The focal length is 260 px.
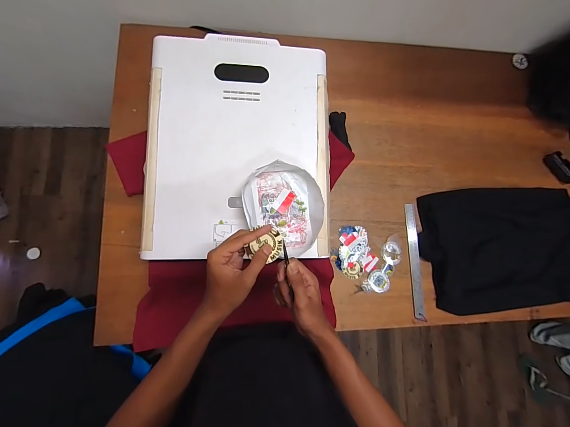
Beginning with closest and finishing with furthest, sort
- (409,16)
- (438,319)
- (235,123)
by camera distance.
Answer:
(235,123) < (438,319) < (409,16)

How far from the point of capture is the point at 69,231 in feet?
4.588

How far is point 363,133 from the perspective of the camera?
0.806m

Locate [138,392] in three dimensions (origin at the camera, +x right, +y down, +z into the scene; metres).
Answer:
(-0.194, 0.236, 0.348)

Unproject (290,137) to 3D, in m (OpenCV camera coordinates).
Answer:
(0.012, -0.174, 0.603)

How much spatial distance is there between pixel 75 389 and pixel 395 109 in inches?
47.53

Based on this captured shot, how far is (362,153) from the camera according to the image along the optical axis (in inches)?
31.40

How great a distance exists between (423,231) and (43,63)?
203.7 centimetres

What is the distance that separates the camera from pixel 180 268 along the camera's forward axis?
634 mm

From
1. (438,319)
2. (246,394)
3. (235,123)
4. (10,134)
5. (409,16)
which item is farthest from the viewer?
(10,134)

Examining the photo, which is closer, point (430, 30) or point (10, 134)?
point (430, 30)

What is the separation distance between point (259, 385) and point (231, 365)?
0.053m

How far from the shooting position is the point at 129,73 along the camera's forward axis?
0.765 metres

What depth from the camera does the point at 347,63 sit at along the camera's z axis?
0.870 meters

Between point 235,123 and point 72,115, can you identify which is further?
point 72,115

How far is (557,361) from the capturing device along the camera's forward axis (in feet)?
5.362

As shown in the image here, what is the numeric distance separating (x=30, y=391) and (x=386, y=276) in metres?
0.965

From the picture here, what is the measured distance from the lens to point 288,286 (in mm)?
426

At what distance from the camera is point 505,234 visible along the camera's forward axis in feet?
2.610

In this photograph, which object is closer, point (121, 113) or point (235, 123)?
point (235, 123)

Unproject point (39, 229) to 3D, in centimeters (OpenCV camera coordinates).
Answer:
(-127.9, 8.1, 137.0)

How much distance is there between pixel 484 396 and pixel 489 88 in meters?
1.738

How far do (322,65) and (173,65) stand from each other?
34.6 cm
